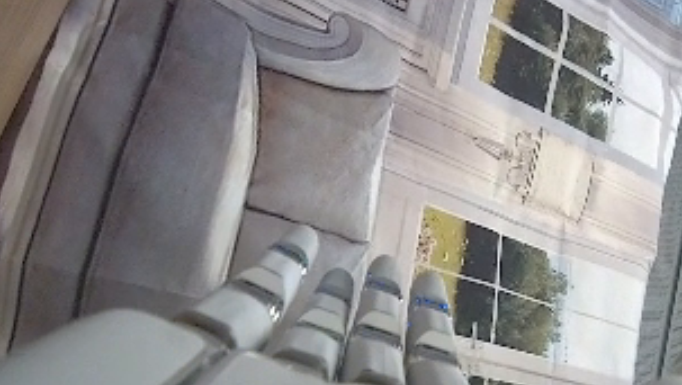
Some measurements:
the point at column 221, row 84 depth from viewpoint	64.3 centimetres
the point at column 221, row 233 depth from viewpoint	59.3 centimetres
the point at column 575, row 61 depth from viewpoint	75.3 centimetres
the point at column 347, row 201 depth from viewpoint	64.4 centimetres
